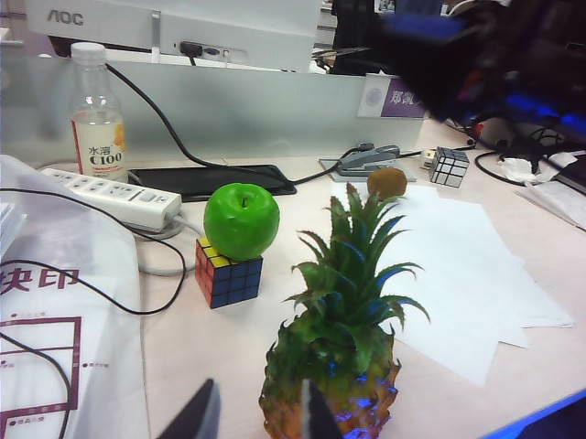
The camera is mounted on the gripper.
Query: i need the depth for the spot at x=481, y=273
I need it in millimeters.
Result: 601 millimeters
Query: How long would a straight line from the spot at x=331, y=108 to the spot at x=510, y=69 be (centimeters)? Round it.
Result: 55 centimeters
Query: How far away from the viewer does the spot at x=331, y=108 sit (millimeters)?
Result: 823 millimeters
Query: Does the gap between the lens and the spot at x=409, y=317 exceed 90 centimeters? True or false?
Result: False
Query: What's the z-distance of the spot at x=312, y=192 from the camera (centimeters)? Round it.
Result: 73 centimeters
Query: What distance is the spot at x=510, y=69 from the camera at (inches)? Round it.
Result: 11 inches
